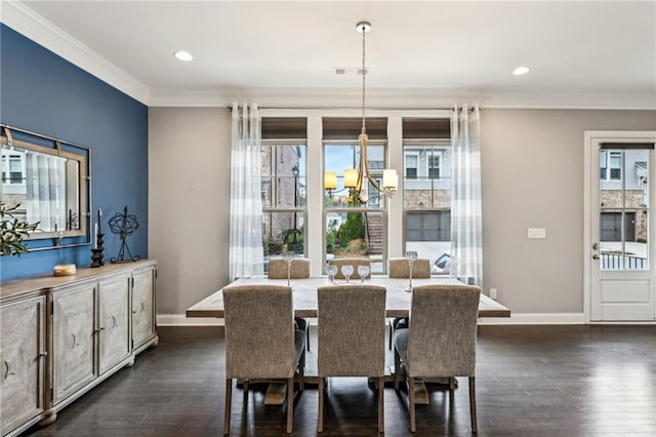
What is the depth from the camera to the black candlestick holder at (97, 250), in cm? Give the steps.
Edge pixels: (98, 232), (98, 267)
True size parallel to the image plane ≈ 31.0 cm
Size in the image = 267 − 232 = 35 px
Focal length ≈ 350 px
Distance from the camera = focal length × true size ÷ size in the image = 350 × 31.0 ÷ 35 = 310.0 cm
